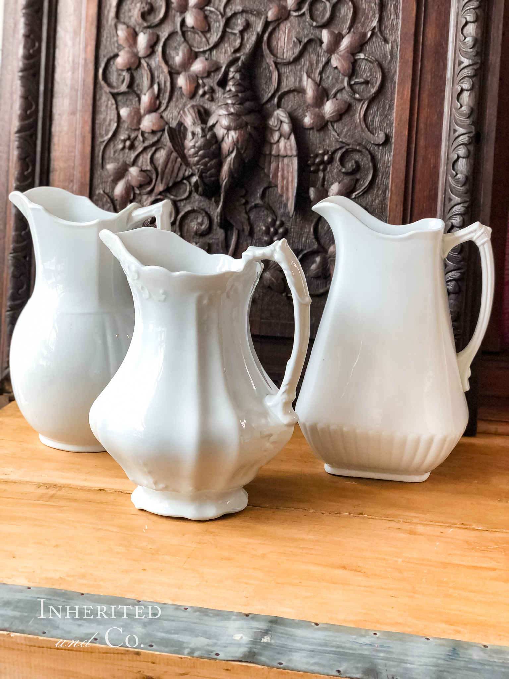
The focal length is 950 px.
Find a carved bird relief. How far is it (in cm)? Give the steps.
Pixel: (235, 143)
Edge pixels: (233, 251), (264, 17)
Size in pixels = √((264 − 233)² + (251 − 17)²) = 236 px
Actual size ≈ 23.4 cm
Depth = focal length × actual size ÷ size in pixels = 950 × 23.4 ÷ 236 = 94.2 cm
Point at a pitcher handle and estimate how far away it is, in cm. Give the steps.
Pixel: (301, 324)
Edge pixels: (284, 238), (294, 423)
Size in pixels = √((294 − 284)² + (423 − 238)²) = 185 px
Actual size ≈ 13.7 cm
Depth = focal length × actual size ÷ size in pixels = 950 × 13.7 ÷ 185 = 70.4 cm
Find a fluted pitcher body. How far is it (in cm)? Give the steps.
Pixel: (389, 349)
Edge pixels: (377, 477), (400, 227)
Size in pixels = √((400 − 377)² + (477 − 227)²) = 251 px
Actual size ≈ 20.3 cm
Depth = focal length × actual size ÷ size in pixels = 950 × 20.3 ÷ 251 = 76.8 cm
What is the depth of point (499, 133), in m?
0.925
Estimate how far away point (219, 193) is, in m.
0.960
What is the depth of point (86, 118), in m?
0.980
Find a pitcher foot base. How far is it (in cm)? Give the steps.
Pixel: (189, 503)
Edge pixels: (131, 500), (246, 503)
Size in pixels = √((246 − 131)² + (503 − 500)²) = 115 px
Actual size ≈ 8.7 cm
Depth = focal length × actual size ÷ size in pixels = 950 × 8.7 ÷ 115 = 71.9 cm
